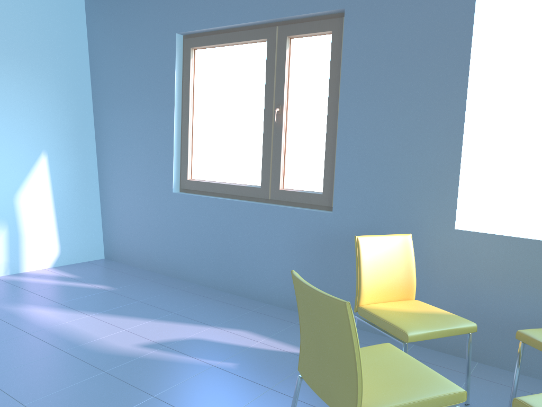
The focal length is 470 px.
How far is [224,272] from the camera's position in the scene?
359cm

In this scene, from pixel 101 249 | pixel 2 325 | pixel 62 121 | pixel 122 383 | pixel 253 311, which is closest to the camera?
pixel 122 383

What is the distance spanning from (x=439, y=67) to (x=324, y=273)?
1.42m

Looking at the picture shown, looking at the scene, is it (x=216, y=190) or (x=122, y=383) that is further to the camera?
(x=216, y=190)

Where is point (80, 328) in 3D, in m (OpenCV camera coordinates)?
(-1.12, 0.74, 2.77)

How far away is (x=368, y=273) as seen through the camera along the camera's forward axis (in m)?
2.30

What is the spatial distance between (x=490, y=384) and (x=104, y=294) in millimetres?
2552

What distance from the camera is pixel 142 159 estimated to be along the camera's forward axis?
13.3 feet

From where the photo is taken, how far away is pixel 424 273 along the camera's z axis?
106 inches

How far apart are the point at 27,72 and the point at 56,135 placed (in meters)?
0.55

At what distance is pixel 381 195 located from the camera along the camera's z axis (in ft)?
9.24

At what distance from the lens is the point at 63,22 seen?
419 cm

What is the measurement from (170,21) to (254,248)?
193 cm

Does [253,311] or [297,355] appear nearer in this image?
[297,355]

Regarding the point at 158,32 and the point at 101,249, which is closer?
the point at 158,32

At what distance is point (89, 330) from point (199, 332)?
2.11 ft

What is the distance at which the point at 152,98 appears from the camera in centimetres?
393

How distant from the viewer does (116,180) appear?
4.27m

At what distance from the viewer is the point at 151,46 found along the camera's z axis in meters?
3.89

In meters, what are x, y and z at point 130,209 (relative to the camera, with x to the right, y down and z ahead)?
(-1.25, 0.05, 4.19)

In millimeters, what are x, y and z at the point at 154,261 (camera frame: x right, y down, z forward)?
(-1002, 500, 4047)

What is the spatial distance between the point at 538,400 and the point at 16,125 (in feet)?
13.0

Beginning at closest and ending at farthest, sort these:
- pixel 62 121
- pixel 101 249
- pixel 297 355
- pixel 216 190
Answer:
pixel 297 355 < pixel 216 190 < pixel 62 121 < pixel 101 249
